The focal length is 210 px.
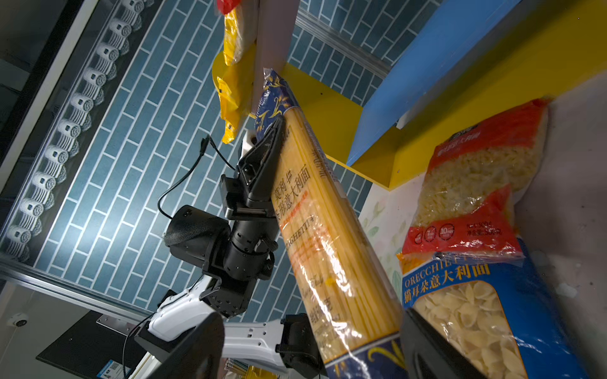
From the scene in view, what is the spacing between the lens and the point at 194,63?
26.11 inches

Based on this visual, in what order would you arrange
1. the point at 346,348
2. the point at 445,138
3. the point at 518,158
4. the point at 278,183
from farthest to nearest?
the point at 445,138
the point at 518,158
the point at 278,183
the point at 346,348

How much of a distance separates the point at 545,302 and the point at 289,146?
0.27 metres

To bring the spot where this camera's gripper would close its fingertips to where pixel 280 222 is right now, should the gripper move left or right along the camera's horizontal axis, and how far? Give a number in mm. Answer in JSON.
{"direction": "left", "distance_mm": 23}

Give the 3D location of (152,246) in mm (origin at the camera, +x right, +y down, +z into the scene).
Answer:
(-482, 142, 661)

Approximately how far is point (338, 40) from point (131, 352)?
3.757 ft

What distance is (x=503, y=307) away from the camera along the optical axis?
208 mm

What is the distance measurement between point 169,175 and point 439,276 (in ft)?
2.38

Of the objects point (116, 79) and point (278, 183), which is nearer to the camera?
point (278, 183)

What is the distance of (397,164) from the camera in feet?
1.90

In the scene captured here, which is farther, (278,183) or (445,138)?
(445,138)

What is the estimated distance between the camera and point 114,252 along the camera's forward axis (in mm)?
644

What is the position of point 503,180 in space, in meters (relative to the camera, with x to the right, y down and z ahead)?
(0.223, -0.019, 0.245)

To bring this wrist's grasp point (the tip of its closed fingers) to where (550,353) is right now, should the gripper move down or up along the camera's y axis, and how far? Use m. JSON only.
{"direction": "down", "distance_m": 0.067}

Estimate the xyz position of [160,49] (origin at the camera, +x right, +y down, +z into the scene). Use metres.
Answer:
(-0.448, -0.418, 0.647)

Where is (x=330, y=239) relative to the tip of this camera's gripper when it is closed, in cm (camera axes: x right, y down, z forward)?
(1.5, -2.6, 3.9)

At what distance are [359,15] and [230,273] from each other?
0.74 m

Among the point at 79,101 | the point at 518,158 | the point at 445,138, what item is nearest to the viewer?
the point at 518,158

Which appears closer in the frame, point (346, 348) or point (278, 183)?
point (346, 348)

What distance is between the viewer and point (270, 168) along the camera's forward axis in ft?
0.65

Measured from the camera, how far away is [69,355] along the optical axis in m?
0.60

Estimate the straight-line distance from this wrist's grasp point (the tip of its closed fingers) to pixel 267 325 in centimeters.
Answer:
38.4

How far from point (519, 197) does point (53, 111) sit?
105.4 centimetres

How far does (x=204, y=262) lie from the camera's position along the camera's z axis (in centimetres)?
27.2

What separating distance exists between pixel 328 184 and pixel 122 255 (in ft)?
2.57

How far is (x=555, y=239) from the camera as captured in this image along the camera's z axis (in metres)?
0.22

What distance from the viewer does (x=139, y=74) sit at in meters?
0.64
